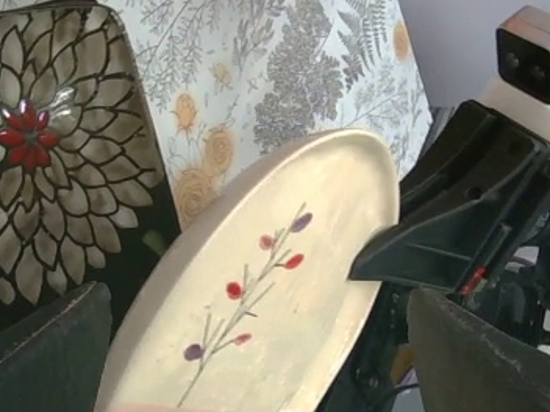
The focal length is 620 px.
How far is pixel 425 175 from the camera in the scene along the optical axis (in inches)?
13.81

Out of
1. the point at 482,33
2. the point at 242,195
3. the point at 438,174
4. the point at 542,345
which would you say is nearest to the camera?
the point at 242,195

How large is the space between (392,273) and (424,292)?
204 millimetres

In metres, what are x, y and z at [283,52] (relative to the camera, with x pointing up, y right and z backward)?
(0.115, 0.006, -0.461)

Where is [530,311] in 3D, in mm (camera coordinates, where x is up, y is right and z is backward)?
(-92, 223, -535)

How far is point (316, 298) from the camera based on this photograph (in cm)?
30.8

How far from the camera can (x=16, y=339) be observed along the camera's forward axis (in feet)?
0.34

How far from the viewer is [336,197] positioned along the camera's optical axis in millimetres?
271

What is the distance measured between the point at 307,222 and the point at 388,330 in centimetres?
37.5

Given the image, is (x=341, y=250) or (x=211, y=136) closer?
(x=341, y=250)

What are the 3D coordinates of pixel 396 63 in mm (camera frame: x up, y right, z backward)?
(147, 125, -639)

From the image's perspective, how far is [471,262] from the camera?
0.35 metres

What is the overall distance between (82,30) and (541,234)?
11.44 inches

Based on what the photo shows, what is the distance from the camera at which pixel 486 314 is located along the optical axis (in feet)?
1.77

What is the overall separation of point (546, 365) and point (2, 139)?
224 millimetres

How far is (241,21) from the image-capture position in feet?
1.37

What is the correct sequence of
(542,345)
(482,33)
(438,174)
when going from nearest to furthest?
(438,174) < (542,345) < (482,33)

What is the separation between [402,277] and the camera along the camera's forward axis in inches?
13.55

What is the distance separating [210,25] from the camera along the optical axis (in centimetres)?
38.9

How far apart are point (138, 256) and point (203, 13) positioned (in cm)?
16.7

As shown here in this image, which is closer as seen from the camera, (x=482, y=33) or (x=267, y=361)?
(x=267, y=361)

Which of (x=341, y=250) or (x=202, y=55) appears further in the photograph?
(x=202, y=55)

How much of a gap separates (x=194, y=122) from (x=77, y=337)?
0.27 m
